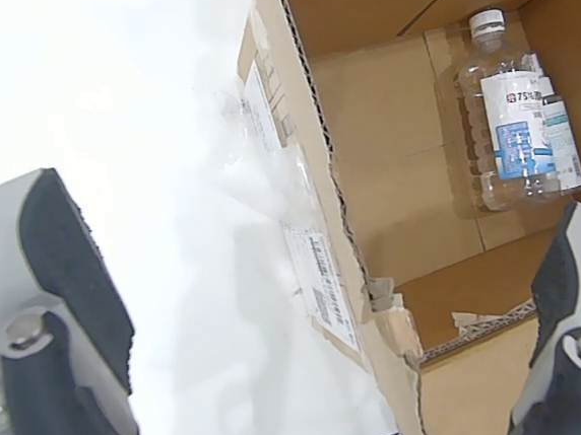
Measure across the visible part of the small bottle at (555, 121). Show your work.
True size ~ 11.0 cm
Edges: (543, 77), (573, 188)
Size in pixels = sqrt((573 - 543)**2 + (188 - 77)**2) = 115 px
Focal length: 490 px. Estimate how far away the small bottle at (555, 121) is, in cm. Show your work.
Depth = focal length * true size / size in pixels = 490 * 11.0 / 115 = 46.9 cm
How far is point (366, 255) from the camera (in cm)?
44.0
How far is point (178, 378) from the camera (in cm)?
39.3
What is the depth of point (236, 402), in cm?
40.4
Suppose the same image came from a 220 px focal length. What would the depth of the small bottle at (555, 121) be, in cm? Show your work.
Depth = focal length * true size / size in pixels = 220 * 11.0 / 115 = 21.0 cm
